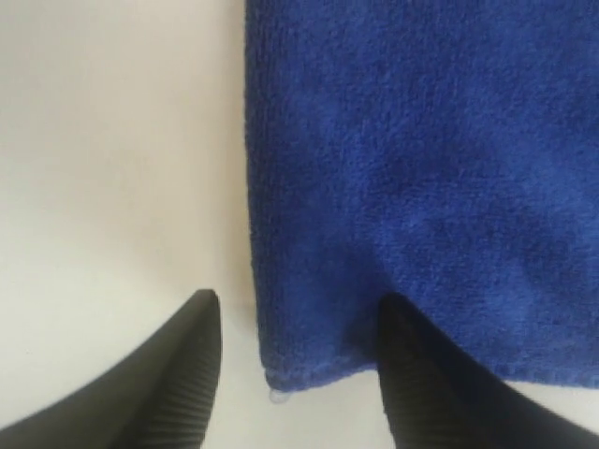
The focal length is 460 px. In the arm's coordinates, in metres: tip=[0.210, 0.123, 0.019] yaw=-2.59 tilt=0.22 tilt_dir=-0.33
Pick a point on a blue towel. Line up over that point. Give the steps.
Blue towel: pixel (423, 131)
Where the gripper would land: (296, 328)
Offset right in the picture ≈ 0.029 m
Offset up in the picture ≈ 0.051 m
Picture right, in the arm's axes = (cos(yaw), sin(yaw)) = (cos(-2.59), sin(-2.59)) = (-0.852, -0.524)
Picture up, in the arm's axes = (-sin(yaw), cos(yaw)) = (0.524, -0.852)
Move = offset right × picture right + offset up × picture up = 0.029 × (-0.852, -0.524) + 0.051 × (0.524, -0.852) = (0.002, -0.059) m
Goal = tip + move = (0.210, 0.123) + (0.002, -0.059) = (0.212, 0.064) m
Distance to move = √(0.002² + (-0.059)²) = 0.059 m
Lined up already (within 0.02 m)? 0.059 ≥ 0.02, so no
